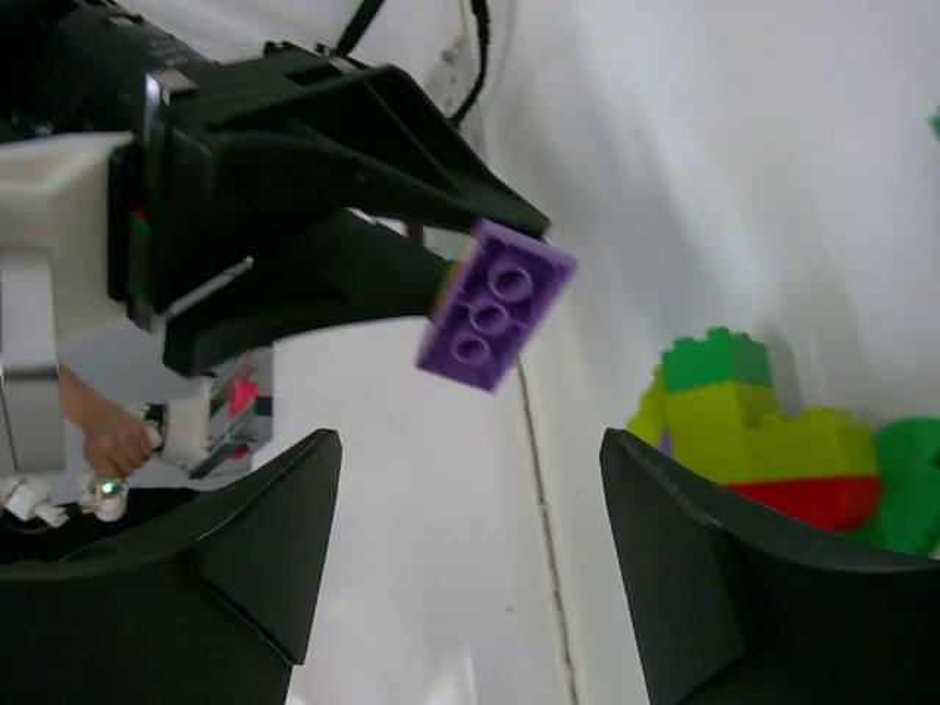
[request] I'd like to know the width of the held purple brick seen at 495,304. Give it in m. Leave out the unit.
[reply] 0.033
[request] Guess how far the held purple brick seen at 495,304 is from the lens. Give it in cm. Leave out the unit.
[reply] 18.6
